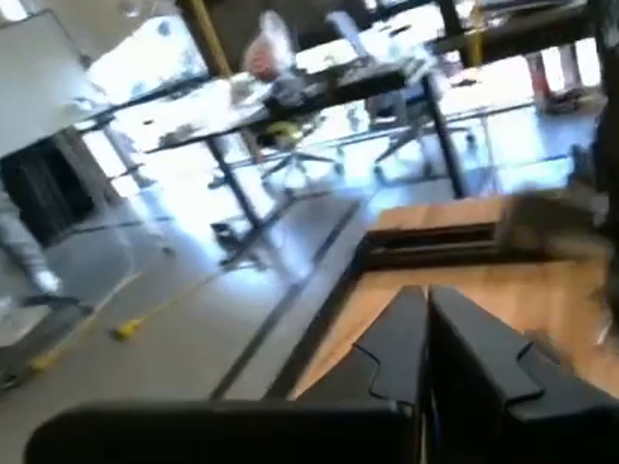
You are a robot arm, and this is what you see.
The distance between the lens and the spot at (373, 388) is 6.2 cm.
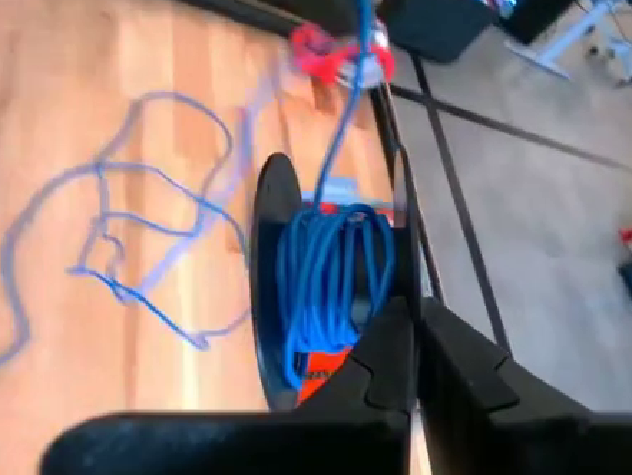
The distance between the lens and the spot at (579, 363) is 192.5 cm.
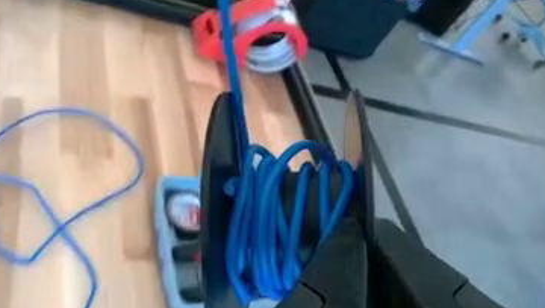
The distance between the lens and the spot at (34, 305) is 34.5 cm.
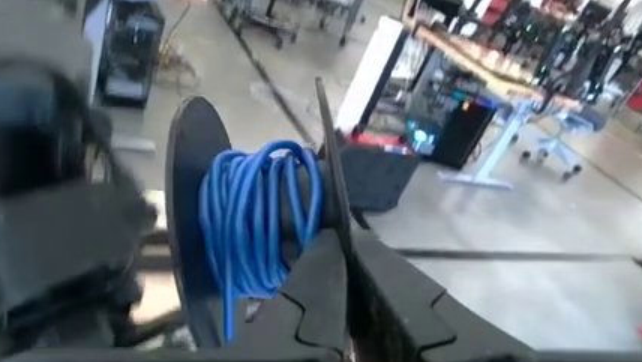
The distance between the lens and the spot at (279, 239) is 12.5 cm.
